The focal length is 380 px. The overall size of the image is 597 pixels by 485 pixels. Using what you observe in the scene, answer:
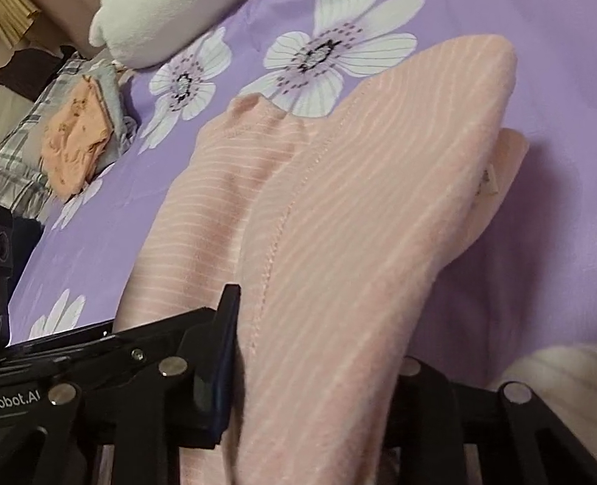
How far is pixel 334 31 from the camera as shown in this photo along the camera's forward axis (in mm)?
365

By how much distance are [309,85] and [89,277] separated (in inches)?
13.42

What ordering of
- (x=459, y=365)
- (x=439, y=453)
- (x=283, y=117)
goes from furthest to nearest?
(x=283, y=117), (x=459, y=365), (x=439, y=453)

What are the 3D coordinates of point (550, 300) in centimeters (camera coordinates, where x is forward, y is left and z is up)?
(12.1, -9.8, -2.5)

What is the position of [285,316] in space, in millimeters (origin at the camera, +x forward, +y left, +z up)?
(92, 3, -18)

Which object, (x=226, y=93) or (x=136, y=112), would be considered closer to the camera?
(x=226, y=93)

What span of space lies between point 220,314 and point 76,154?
737 mm

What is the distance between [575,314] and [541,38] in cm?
18.6

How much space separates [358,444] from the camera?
69 millimetres

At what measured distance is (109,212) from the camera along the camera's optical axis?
0.50 m

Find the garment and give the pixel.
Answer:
[351,230]

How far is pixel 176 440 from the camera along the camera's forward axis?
67mm

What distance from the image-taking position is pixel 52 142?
677mm

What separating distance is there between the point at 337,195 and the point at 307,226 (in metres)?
0.01

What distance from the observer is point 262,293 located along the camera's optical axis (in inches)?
4.00

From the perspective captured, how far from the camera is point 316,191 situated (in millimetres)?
113

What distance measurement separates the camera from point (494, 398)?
74 millimetres

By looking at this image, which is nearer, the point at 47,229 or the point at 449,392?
the point at 449,392
